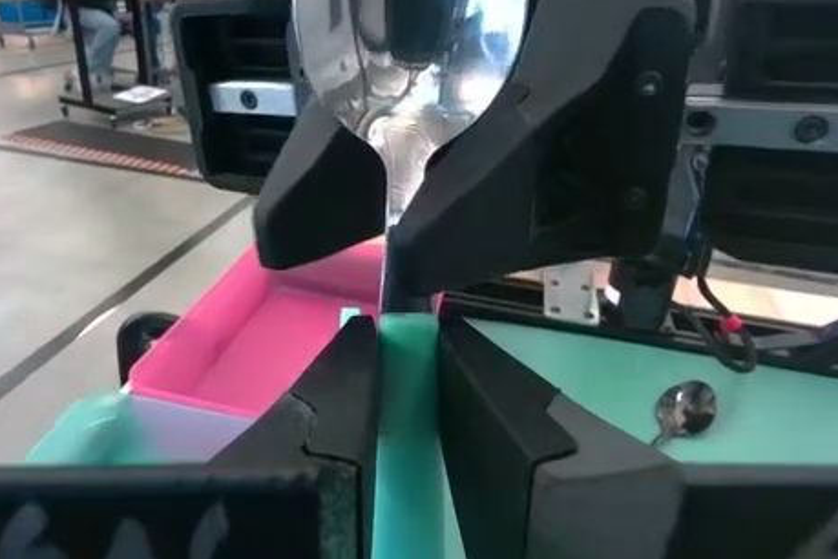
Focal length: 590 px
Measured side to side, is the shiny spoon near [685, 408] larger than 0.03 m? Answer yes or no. Yes.
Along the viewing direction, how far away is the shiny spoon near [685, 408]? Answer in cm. It's roughly 43.6 cm from the lens.
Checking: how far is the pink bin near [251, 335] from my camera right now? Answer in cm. Looks like 53.5 cm.
